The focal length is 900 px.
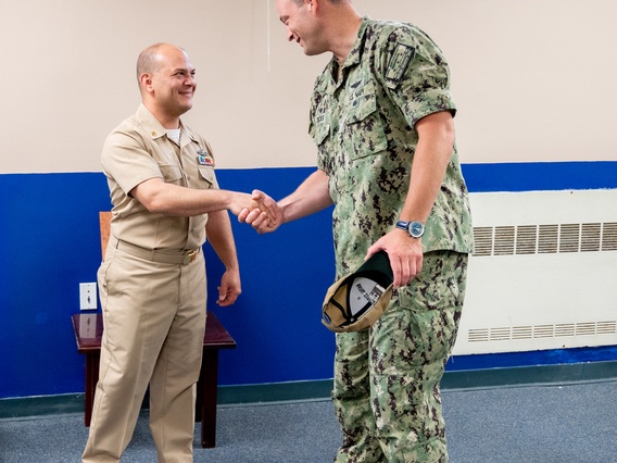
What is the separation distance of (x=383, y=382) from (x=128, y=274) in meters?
0.92

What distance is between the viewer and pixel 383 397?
7.74 ft

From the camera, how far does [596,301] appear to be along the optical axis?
13.7 ft

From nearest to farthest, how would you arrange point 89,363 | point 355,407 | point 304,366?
point 355,407 < point 89,363 < point 304,366

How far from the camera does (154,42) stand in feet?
11.7

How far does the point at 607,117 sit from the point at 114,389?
2585 mm

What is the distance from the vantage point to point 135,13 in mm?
3513

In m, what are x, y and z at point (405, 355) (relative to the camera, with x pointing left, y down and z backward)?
(-0.25, 0.32, -2.32)

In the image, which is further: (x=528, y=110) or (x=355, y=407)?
(x=528, y=110)

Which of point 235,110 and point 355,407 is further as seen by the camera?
point 235,110

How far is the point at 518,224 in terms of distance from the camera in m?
4.03

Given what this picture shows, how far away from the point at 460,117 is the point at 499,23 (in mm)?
441

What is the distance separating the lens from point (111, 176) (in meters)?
2.80

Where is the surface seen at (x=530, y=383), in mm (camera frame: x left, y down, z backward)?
(-1009, 690, -4144)

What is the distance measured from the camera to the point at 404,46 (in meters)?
2.23

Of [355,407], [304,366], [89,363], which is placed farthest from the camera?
[304,366]

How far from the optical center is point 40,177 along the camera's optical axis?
350cm

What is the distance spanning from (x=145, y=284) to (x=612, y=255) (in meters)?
2.34

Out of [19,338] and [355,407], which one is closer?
[355,407]

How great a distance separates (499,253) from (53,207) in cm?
193

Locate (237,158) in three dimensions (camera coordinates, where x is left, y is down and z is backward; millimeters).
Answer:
(297, -305, -3729)

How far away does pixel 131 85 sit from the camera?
11.7 ft

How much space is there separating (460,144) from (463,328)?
82 centimetres
